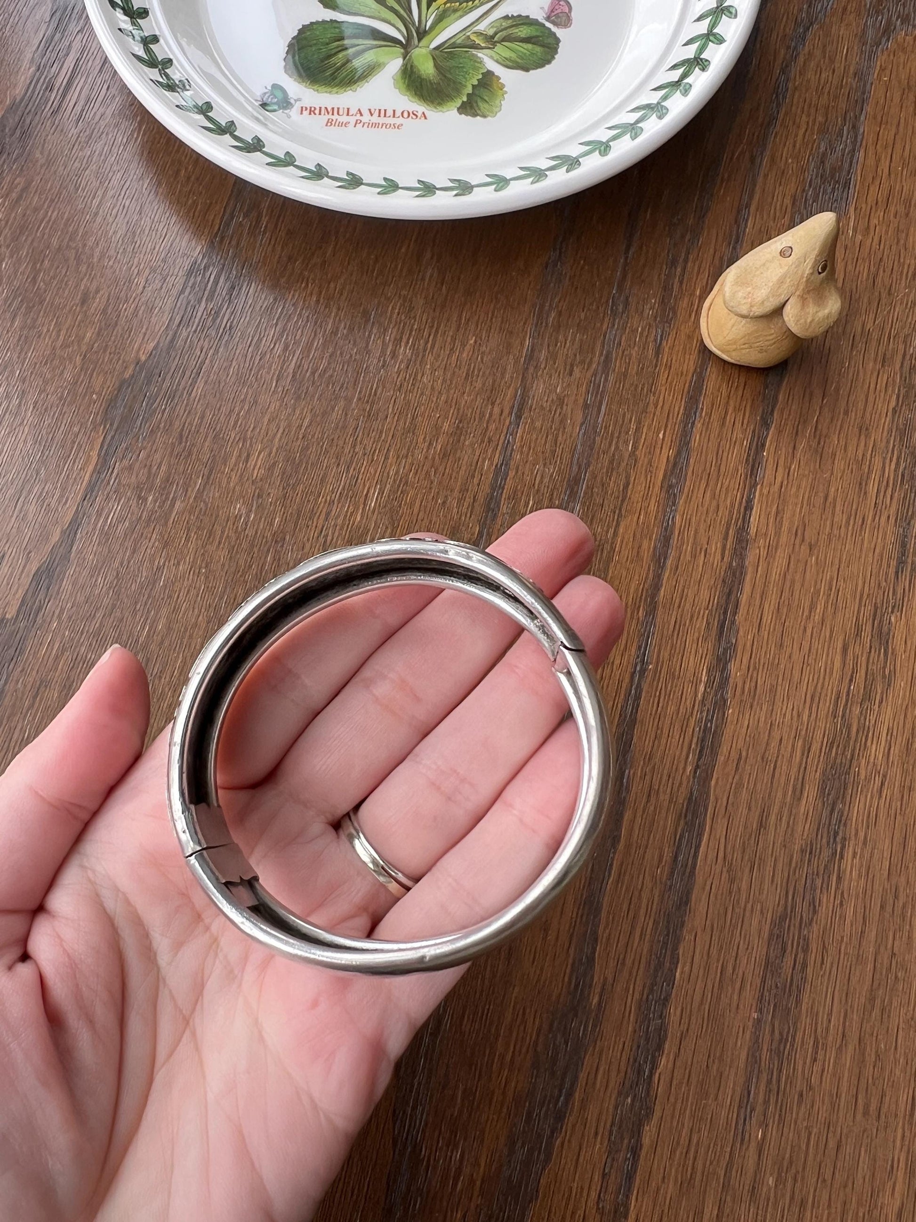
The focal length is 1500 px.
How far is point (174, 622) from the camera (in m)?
0.265
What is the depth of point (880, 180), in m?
0.290
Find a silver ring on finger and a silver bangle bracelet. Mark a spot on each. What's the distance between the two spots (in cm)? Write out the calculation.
Silver ring on finger: at (374, 857), depth ≈ 25.4 cm
Silver bangle bracelet: at (260, 637), depth ≈ 25.5 cm
Offset in the image plane ≈ 4.2 cm
Depth offset = 25.5 − 25.4 = 0.1 cm
Total distance = √(offset in the image plane² + depth offset²) = √(4.2² + 0.1²) = 4.2 cm
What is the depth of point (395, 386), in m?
0.279
